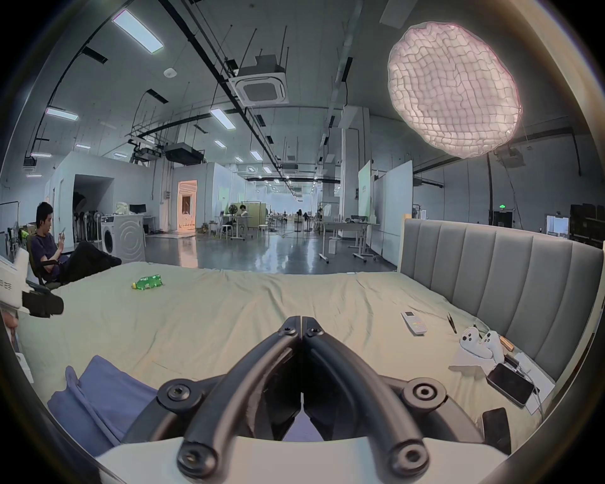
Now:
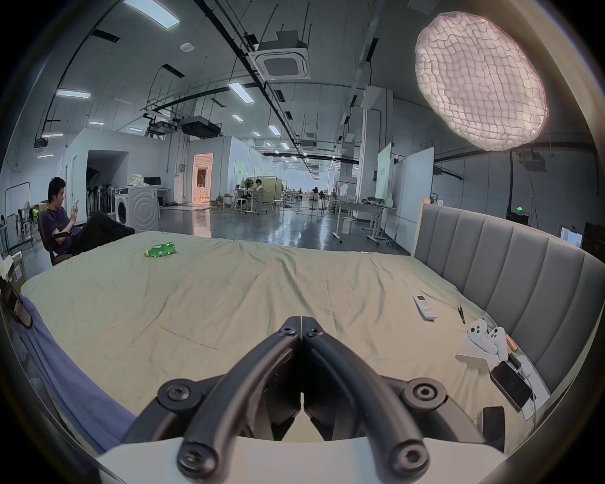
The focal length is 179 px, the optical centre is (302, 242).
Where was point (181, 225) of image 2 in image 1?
[167, 254]
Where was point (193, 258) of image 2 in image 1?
[180, 291]
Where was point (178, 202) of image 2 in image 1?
[164, 229]
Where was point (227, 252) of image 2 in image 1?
[213, 283]
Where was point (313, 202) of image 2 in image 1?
[298, 224]
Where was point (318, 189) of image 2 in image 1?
[302, 211]
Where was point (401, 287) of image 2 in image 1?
[389, 304]
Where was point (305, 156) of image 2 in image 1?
[288, 179]
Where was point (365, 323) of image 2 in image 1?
[353, 345]
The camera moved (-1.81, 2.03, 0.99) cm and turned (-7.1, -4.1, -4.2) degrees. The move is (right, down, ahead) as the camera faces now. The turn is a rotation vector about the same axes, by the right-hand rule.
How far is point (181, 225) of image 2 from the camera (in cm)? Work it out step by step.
Match in image 1: (167, 254)
Lens distortion: too large to triangulate
Estimated depth ≈ 350.2 cm
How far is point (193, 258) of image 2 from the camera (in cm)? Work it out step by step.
Match in image 1: (180, 291)
Lens distortion: too large to triangulate
Estimated depth ≈ 71.5 cm
